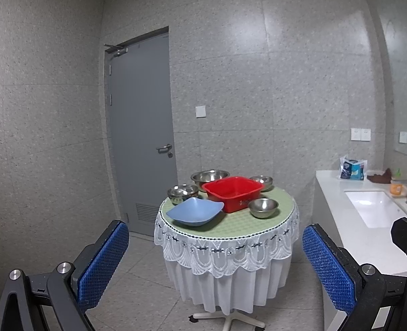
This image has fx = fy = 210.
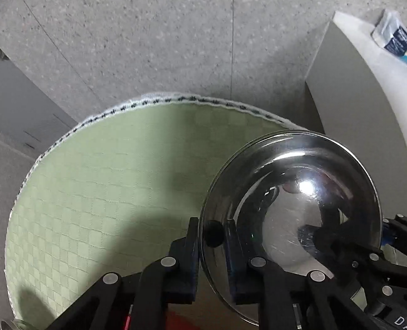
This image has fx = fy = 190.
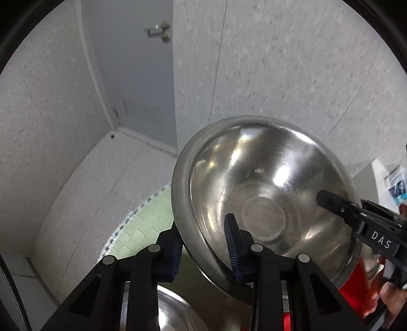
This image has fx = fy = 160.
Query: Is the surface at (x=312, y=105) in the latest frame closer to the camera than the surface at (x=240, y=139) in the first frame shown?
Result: yes
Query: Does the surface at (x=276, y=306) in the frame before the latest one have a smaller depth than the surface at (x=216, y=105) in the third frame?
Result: yes
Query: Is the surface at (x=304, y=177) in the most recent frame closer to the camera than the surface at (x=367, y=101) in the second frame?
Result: yes
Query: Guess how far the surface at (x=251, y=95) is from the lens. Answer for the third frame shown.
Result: roughly 0.9 ft
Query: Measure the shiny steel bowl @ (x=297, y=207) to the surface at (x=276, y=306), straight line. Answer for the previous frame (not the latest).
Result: roughly 0.4 ft
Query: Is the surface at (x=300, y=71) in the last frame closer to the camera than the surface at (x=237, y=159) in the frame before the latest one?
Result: no
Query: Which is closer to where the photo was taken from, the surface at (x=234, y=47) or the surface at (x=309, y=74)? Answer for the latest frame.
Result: the surface at (x=309, y=74)
